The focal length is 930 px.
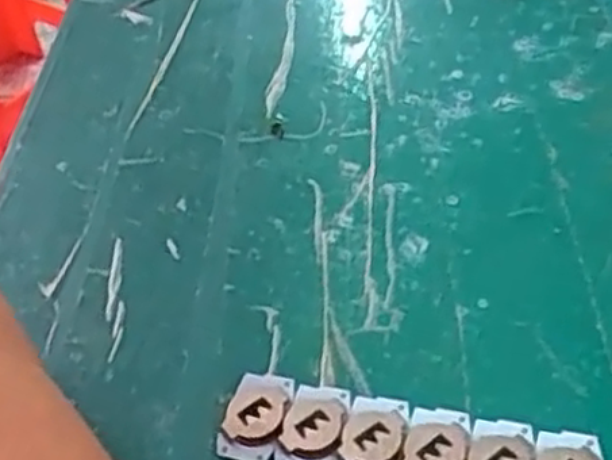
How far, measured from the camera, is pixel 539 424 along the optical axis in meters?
0.276

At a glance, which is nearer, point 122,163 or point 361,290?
point 361,290

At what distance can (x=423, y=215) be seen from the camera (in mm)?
349

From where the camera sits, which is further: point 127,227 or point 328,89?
point 328,89

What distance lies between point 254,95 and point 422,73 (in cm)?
7.6

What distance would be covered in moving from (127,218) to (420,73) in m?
0.147

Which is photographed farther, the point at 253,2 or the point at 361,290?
the point at 253,2

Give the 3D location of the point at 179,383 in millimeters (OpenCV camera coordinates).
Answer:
(-40, 48, 304)

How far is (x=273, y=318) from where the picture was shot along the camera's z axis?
12.59 inches

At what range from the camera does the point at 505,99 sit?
396mm

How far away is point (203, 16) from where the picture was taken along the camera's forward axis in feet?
1.564

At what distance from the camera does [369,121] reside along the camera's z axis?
0.392 metres

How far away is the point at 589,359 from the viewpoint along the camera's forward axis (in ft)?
0.967

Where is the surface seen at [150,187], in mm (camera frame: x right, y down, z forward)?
(-63, -18, 379)

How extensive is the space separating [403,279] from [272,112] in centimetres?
11.5

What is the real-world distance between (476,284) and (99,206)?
6.08 inches

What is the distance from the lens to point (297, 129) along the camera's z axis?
39.4 cm

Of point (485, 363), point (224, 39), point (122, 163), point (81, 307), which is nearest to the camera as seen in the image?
point (485, 363)

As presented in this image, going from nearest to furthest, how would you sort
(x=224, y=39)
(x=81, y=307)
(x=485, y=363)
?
(x=485, y=363) < (x=81, y=307) < (x=224, y=39)

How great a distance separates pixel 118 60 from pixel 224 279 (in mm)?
173

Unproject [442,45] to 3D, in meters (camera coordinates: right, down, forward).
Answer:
(0.065, -0.088, 0.436)

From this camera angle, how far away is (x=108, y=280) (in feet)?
1.125

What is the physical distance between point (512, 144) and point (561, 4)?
0.109 m
